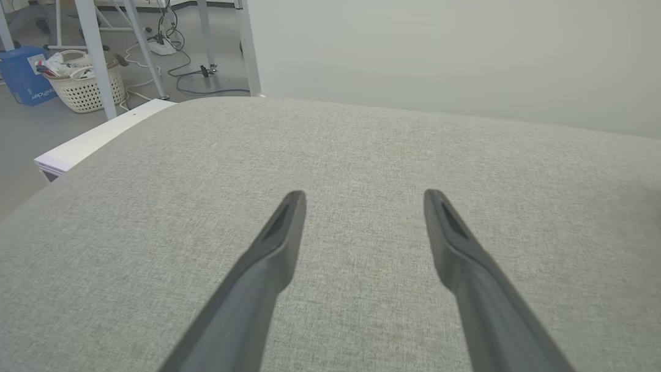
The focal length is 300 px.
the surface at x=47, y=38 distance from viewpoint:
187.4 cm.
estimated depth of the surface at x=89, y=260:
21.2 cm.
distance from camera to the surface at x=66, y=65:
111.5 cm.
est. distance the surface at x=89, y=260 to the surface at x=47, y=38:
251.0 cm.
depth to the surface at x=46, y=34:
192.2 cm.
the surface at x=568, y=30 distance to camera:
45.7 cm.
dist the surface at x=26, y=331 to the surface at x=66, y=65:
134.1 cm.
